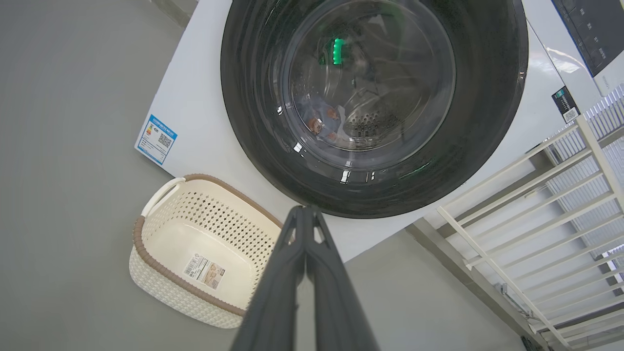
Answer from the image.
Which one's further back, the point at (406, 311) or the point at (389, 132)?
Looks like the point at (406, 311).
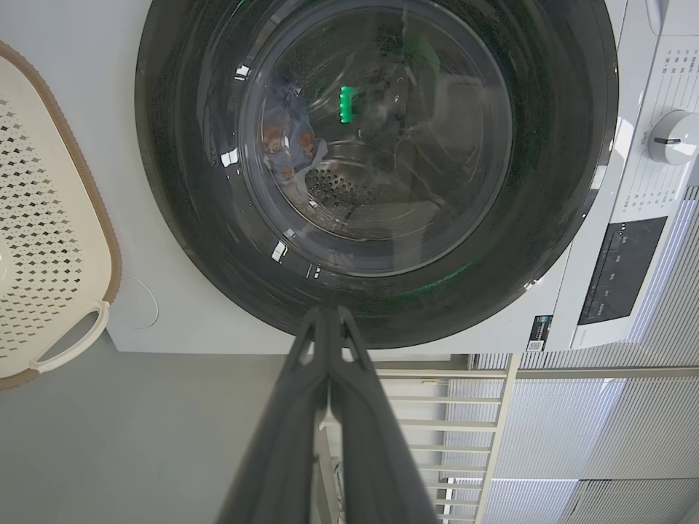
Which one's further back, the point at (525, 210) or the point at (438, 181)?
Looks like the point at (438, 181).
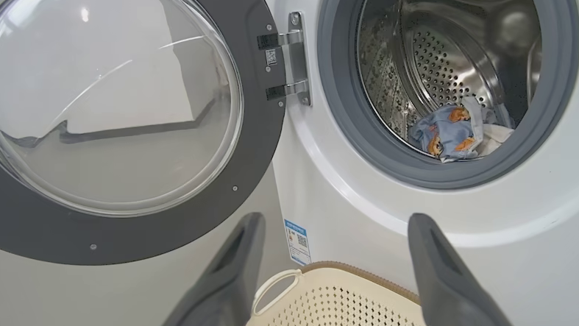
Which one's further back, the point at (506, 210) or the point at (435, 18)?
Looks like the point at (435, 18).
